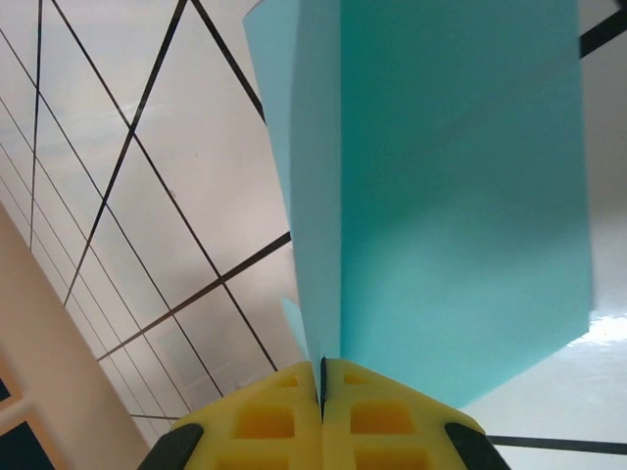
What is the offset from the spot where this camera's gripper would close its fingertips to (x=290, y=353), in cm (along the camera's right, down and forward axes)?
(-1.4, 2.6, 11.2)

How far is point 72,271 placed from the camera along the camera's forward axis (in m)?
0.464

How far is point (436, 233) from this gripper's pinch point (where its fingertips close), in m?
0.056

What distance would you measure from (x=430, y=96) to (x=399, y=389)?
0.244 ft

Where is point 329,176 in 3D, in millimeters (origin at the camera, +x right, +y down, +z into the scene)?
(6, -22, 136)

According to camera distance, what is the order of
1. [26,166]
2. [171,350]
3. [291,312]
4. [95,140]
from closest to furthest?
[291,312], [95,140], [171,350], [26,166]

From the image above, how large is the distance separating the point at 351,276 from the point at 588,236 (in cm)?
7.8

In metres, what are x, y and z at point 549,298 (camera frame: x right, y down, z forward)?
(0.064, 0.016, 0.103)

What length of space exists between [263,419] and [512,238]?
0.257 feet

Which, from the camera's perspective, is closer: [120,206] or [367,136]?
[367,136]

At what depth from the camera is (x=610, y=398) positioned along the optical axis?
10.3 centimetres

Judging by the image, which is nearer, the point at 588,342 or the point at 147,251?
the point at 588,342

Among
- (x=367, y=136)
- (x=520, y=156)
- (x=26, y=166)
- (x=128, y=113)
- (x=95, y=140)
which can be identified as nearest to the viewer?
(x=520, y=156)

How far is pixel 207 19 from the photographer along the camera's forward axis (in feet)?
0.476

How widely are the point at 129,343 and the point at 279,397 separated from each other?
41.0 cm

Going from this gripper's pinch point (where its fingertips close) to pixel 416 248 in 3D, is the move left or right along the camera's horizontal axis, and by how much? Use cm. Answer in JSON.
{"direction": "right", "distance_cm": 3.1}

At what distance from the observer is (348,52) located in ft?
0.370

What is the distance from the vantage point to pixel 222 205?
7.43 inches

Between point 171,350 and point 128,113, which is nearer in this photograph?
point 128,113

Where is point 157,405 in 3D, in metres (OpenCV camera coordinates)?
(-0.185, 0.197, 0.455)

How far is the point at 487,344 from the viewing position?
12.2 cm

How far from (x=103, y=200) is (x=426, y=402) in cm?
29.7

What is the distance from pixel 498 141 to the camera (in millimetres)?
96

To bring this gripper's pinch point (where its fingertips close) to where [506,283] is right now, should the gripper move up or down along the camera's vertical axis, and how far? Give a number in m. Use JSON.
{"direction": "up", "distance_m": 0.022}

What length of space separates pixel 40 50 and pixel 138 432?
583 mm

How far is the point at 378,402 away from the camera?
7.0cm

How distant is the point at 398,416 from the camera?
6.9 centimetres
